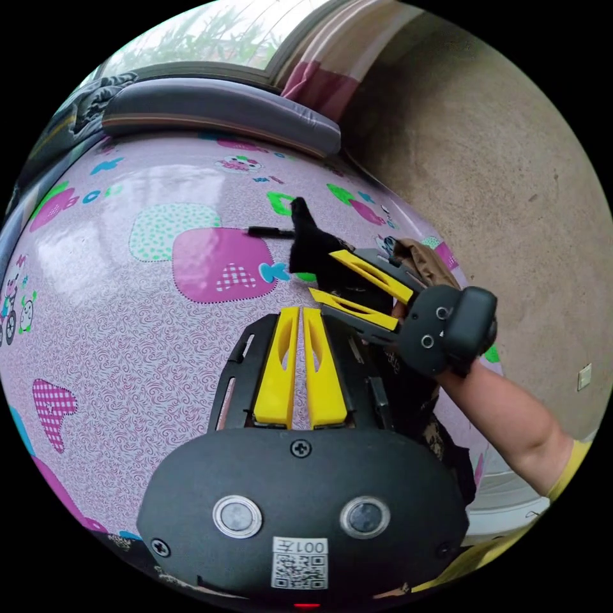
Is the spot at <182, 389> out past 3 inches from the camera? Yes
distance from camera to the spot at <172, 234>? From the viewpoint of this photo, the spot at <172, 234> is 7.2 inches away.
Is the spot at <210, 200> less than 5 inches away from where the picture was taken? No
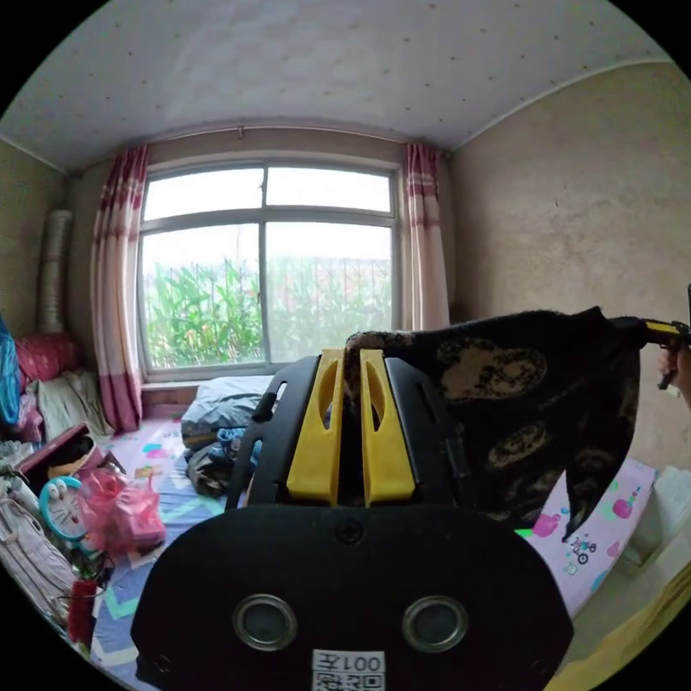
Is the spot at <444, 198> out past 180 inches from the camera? No
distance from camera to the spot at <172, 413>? From the viewpoint of this photo, the spot at <172, 413> is 73.9 inches away.
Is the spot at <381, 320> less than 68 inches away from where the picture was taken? No
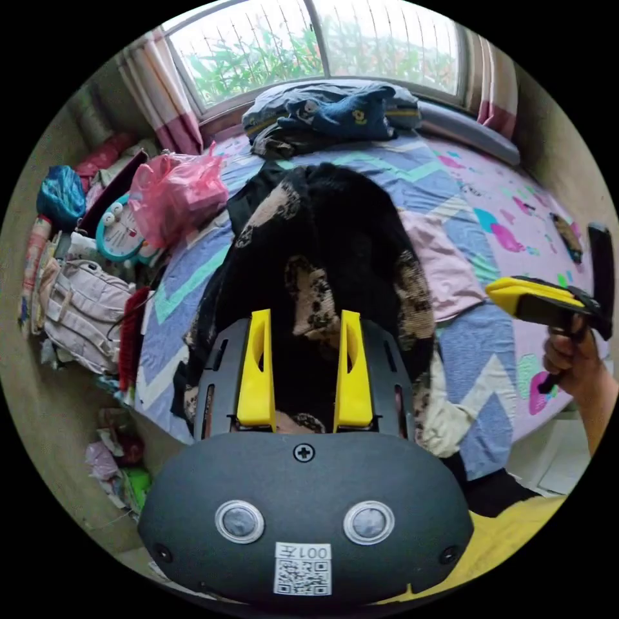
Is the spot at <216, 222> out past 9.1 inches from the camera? Yes
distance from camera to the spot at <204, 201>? From the viewpoint of this photo, the spot at <204, 201> is 20.4 inches away.
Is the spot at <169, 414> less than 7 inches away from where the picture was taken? No
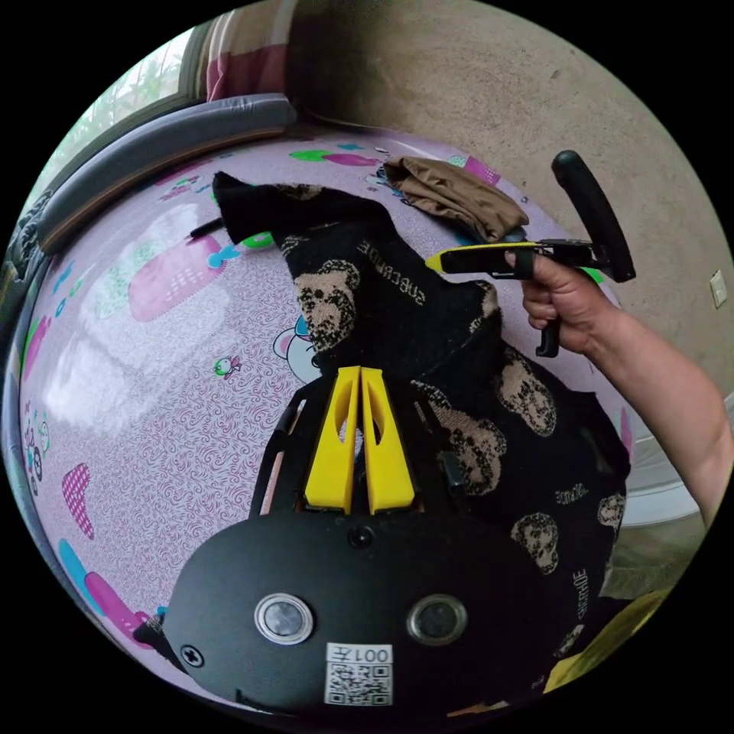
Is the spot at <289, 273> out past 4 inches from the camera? Yes
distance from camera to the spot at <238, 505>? From the viewpoint of this photo, the spot at <238, 505> is 4.5 inches away.
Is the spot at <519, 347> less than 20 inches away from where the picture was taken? Yes
